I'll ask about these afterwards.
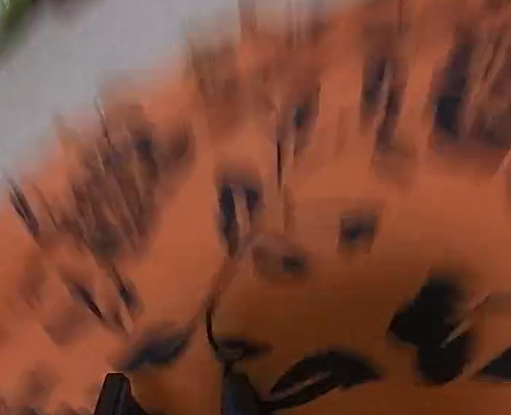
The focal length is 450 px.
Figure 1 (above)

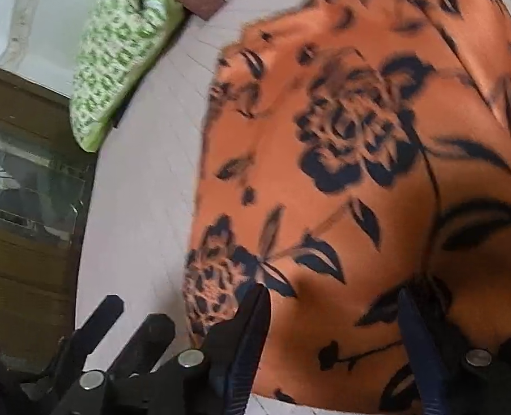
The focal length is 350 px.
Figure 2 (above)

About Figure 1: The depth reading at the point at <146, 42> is 36 cm.
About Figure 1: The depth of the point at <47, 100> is 41 cm.
